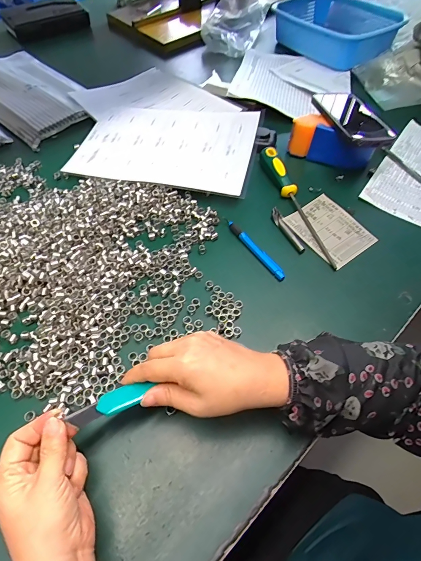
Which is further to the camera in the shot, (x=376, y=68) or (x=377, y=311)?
(x=376, y=68)

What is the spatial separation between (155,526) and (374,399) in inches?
8.77

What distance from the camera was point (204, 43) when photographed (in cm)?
85.6

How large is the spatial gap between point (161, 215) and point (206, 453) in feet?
1.062

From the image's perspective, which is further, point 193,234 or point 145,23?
point 145,23

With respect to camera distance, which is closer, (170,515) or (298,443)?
(170,515)

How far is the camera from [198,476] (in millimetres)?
306

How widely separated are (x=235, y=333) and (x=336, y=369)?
0.128 metres

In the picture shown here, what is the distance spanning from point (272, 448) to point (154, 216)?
0.342m

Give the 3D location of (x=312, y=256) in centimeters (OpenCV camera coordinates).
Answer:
(14.2, -3.4, 45.4)

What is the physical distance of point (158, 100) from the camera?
2.181 ft

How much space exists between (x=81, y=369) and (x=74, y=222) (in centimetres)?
21.0

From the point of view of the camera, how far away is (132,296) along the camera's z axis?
0.408 m

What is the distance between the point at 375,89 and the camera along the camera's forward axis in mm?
745

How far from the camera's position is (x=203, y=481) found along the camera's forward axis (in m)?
0.304

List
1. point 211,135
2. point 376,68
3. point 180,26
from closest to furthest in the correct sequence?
point 211,135
point 376,68
point 180,26

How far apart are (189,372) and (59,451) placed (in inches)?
4.70

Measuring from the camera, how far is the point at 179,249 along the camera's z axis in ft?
1.481

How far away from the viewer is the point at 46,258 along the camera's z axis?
42.0 cm

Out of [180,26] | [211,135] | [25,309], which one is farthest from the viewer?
[180,26]

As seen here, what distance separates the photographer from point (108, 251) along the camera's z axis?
44.7cm

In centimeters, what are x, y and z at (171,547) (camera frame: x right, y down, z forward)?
(-3.3, 22.6, 27.6)

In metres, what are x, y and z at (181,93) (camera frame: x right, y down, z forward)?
(-0.060, -0.387, 0.674)
